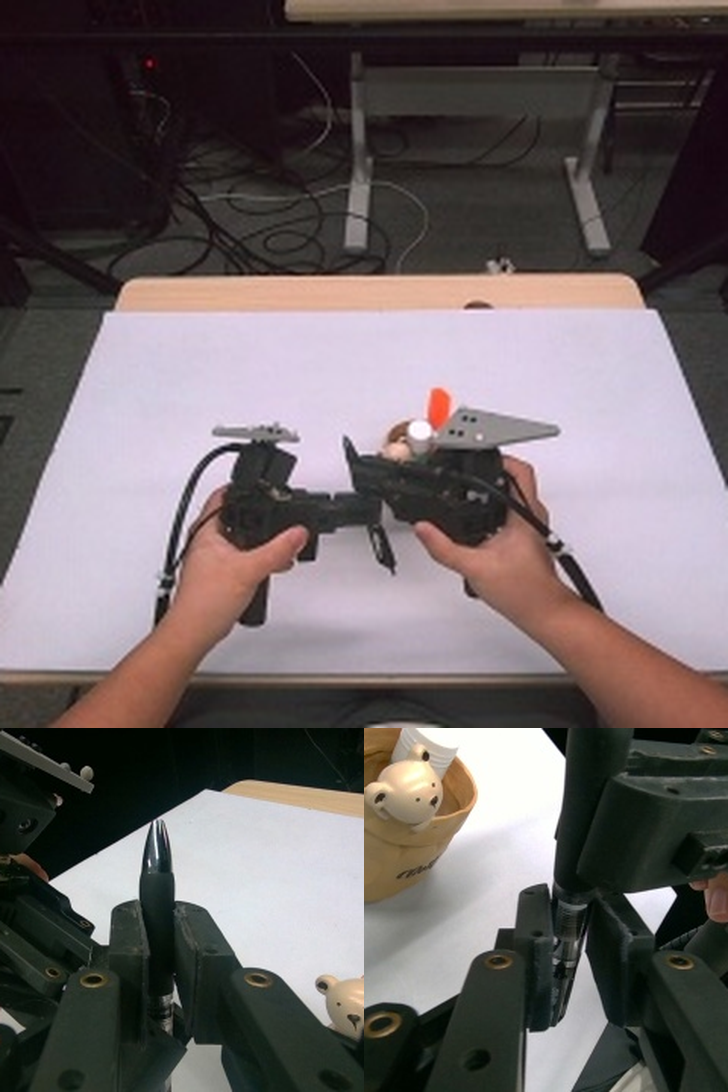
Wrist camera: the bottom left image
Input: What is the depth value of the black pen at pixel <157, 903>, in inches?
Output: Roughly 3.4in.
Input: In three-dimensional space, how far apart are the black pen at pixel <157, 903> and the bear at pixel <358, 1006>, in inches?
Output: Roughly 4.2in.
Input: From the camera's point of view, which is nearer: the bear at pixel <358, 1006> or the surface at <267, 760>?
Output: The bear at pixel <358, 1006>.
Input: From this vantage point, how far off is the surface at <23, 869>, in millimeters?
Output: Roughly 149mm.
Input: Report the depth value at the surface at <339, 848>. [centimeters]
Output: Roughly 40.2cm.
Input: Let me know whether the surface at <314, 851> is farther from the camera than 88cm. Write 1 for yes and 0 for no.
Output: 0
